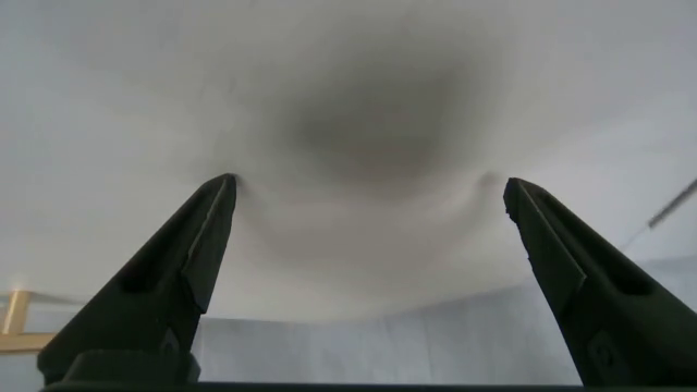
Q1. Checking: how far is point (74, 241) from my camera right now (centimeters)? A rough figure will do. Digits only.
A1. 16

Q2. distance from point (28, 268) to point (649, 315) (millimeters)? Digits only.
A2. 254

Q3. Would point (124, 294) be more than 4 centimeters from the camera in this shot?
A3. yes

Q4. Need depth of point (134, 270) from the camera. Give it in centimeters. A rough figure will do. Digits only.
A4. 8

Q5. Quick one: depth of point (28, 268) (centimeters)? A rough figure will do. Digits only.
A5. 18

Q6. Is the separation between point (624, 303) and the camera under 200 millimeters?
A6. yes

